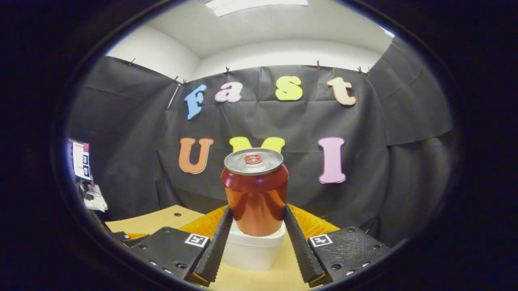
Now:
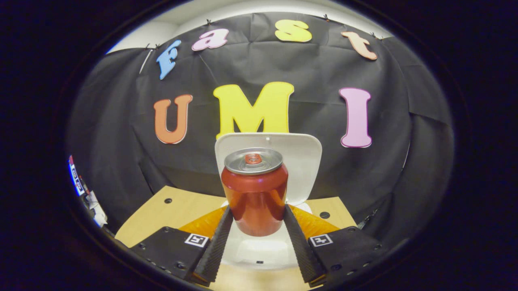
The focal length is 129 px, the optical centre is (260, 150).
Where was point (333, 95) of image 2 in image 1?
[313, 145]
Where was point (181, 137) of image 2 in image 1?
[200, 170]
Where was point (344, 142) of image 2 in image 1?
[321, 180]
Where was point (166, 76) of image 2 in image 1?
[193, 118]
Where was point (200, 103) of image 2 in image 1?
[218, 147]
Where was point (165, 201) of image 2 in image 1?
[174, 214]
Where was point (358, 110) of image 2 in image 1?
[334, 154]
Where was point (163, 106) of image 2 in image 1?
[188, 143]
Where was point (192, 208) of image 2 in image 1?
hidden
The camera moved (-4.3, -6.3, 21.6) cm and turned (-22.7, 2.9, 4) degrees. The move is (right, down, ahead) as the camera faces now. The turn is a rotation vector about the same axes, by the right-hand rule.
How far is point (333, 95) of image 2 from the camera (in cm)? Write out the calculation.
Match in image 1: (313, 145)
Lens distortion: too large to triangulate
Estimated depth: about 42.7 cm
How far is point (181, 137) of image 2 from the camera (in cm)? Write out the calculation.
Match in image 1: (200, 170)
Lens distortion: too large to triangulate
Estimated depth: about 58.1 cm
